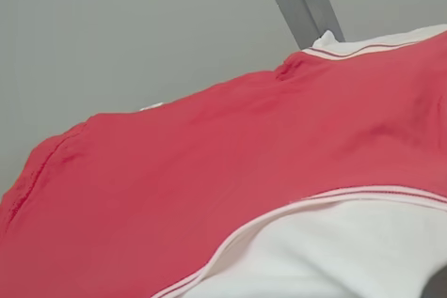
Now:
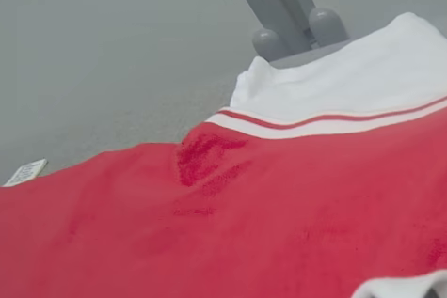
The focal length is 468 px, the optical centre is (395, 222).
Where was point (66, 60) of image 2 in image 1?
[132, 82]
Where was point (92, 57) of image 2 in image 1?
[155, 81]
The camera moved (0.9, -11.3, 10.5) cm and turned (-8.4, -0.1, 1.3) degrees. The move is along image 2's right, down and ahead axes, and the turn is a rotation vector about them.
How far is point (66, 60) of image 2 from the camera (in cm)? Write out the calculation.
In image 1: (132, 82)
Lens distortion: too large to triangulate
Estimated depth ≈ 64.5 cm
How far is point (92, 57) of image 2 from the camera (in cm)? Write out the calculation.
In image 1: (155, 81)
Lens distortion: too large to triangulate
Estimated depth ≈ 63.9 cm
